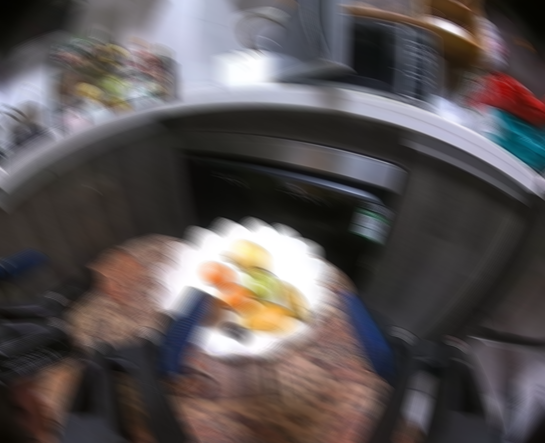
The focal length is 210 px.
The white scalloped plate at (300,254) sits 39.6 cm from the camera.
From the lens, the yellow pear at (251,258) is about 38.1 cm away.
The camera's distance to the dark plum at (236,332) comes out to 27.9 cm.
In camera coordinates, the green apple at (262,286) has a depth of 33.0 cm.
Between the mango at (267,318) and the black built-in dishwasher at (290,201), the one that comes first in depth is the mango.
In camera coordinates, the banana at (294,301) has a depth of 31.0 cm.
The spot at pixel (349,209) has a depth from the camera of 42.8 cm.
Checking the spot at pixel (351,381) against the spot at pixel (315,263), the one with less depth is the spot at pixel (351,381).
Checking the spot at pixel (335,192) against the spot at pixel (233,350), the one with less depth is the spot at pixel (233,350).
